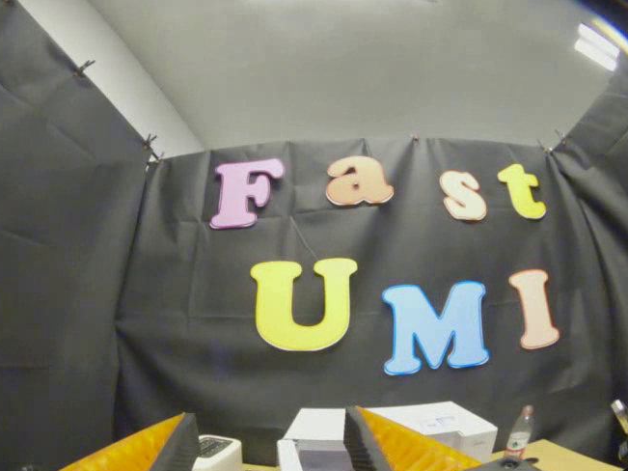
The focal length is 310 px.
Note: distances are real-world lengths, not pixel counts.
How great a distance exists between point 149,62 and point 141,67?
8.1 cm

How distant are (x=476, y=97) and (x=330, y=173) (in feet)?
5.960

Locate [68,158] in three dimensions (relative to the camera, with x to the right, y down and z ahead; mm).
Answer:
(-810, -339, 778)

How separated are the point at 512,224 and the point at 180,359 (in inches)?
53.37

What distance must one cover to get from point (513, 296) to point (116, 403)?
1.492 m

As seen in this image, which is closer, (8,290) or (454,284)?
(8,290)

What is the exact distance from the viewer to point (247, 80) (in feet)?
7.136

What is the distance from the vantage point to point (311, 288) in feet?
3.240

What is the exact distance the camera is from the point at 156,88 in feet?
6.840

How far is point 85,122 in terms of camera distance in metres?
0.864

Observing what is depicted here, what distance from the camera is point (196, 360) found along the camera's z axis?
858 mm

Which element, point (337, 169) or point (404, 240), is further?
point (337, 169)

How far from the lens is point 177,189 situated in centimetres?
124.3

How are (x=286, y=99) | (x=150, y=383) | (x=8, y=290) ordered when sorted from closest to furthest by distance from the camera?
(x=8, y=290) → (x=150, y=383) → (x=286, y=99)

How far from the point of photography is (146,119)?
6.314 ft

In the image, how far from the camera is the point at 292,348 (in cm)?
88.3

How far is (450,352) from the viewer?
0.850 meters

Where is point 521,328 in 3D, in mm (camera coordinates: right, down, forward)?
(743, 326, 857)

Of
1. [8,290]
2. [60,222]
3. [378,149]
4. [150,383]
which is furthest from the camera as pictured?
[378,149]

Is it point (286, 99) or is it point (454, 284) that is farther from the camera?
point (286, 99)

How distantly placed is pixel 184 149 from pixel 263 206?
175.2cm

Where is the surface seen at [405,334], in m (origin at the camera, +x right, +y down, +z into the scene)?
(0.297, 0.339, 0.895)

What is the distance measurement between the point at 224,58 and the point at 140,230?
175.5 centimetres
